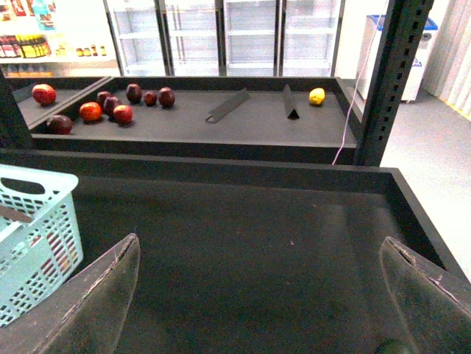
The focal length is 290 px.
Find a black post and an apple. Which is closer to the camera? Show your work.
Black post: pixel (408, 15), depth ~ 57.1 cm
Apple: pixel (45, 95), depth ~ 141.5 cm
Depths: 57.1 < 141.5
Closer: black post
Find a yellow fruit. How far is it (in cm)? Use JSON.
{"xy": [318, 94], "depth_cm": 129.4}
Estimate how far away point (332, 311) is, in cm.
50.3
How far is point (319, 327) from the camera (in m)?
0.48
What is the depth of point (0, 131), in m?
0.88
